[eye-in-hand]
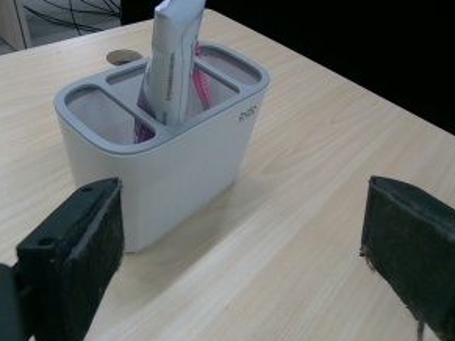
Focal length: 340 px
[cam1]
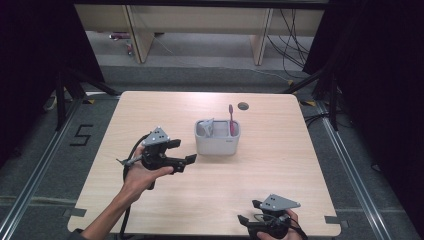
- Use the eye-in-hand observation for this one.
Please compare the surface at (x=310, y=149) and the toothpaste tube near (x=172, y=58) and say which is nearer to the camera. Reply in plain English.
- The toothpaste tube near (x=172, y=58) is nearer the lens.
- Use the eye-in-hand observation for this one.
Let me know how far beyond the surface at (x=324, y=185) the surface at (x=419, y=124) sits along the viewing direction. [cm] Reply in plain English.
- It's 11.8 centimeters farther away.
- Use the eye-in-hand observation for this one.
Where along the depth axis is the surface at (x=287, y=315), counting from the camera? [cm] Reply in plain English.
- The surface at (x=287, y=315) sits about 24.8 centimeters away.
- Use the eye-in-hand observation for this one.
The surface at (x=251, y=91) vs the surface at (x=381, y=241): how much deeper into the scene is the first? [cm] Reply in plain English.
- Roughly 15.0 centimeters farther from the camera.
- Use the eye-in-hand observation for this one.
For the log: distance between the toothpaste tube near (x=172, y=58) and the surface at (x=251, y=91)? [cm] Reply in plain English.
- ~9.6 centimeters
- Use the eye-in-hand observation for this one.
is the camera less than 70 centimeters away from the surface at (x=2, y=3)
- no
